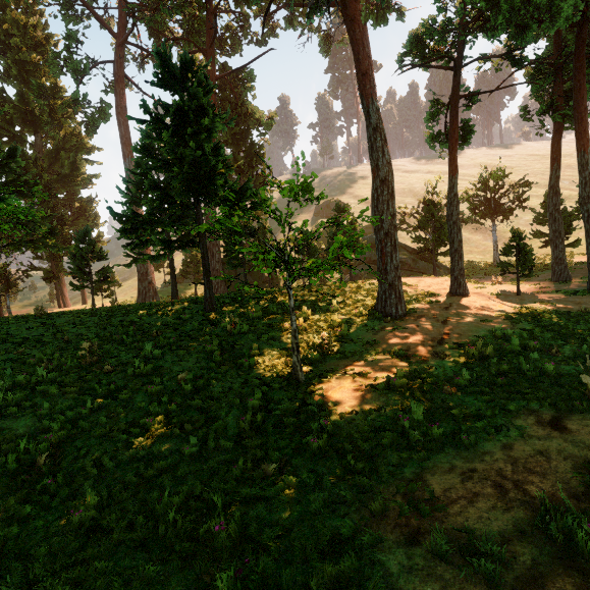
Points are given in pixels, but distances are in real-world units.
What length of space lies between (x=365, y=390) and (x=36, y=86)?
42015mm

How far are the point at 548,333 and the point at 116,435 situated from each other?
1332cm

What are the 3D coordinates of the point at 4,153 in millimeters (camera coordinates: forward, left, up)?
(25569, 23581, 11506)

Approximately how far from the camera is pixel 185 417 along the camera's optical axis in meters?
7.40

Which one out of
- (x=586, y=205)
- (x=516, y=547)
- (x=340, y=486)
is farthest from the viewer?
(x=586, y=205)

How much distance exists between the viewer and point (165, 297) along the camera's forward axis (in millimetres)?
37081

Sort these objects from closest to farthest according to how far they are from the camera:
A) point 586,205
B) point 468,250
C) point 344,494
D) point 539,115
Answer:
point 344,494, point 586,205, point 539,115, point 468,250

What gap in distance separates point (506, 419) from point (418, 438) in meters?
1.99

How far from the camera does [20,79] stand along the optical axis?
116 feet

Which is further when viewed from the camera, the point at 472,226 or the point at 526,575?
the point at 472,226

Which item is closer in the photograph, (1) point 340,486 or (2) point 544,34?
(1) point 340,486

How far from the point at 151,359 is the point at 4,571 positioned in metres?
6.30

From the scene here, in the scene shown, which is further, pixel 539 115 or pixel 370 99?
pixel 539 115

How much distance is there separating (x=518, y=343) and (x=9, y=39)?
53.8 metres

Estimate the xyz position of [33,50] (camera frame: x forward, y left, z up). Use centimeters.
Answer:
(3675, 3070, 2866)

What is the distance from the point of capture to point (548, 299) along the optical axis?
1706cm

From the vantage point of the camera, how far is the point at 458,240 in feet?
55.2

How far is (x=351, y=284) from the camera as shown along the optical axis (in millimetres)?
18147

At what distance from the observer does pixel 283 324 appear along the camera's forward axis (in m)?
12.2

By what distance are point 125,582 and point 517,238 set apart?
67.0 ft

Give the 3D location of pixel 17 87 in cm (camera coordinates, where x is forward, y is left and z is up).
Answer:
(3281, 2898, 2173)

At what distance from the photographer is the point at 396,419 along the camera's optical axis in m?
6.76

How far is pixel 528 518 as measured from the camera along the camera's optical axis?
406cm
